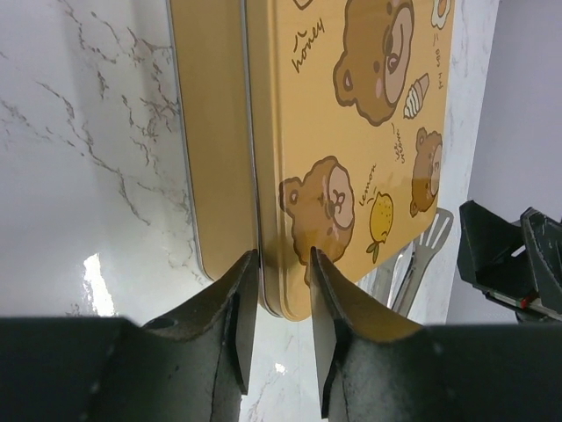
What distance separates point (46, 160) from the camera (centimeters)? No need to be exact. 13 cm.
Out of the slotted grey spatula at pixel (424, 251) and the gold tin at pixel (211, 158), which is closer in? The gold tin.
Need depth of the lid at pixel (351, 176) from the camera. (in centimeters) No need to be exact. 17 cm.
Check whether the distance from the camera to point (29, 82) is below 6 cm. Nope.
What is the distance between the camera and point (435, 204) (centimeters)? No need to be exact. 28 cm.
